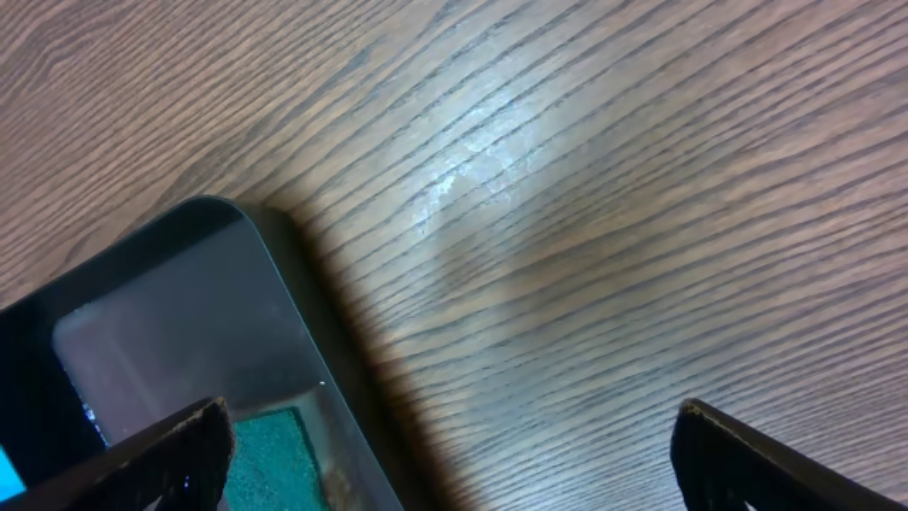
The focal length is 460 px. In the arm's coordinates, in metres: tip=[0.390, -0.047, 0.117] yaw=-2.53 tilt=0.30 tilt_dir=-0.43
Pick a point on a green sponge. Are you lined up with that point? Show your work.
Green sponge: at (273, 476)
Where the gripper would land: (491, 284)
Offset right in the image ≈ -0.101 m
Offset up in the image ≈ -0.093 m
Image right, in the arm's axes = (cos(yaw), sin(yaw)) = (cos(-2.53), sin(-2.53)) = (-0.819, -0.574)
Image up, in the arm's axes = (-sin(yaw), cos(yaw)) = (0.574, -0.819)
Move = offset right · image right + offset up · image up = -0.101 · (-0.819, -0.574) + (-0.093) · (0.574, -0.819) = (0.029, 0.134) m
Goal = tip + move = (0.390, -0.047) + (0.029, 0.134) = (0.419, 0.087) m
Distance to move = √(0.029² + 0.134²) = 0.137 m
Lined up (within 0.02 m)? 0.137 ≥ 0.02, so no
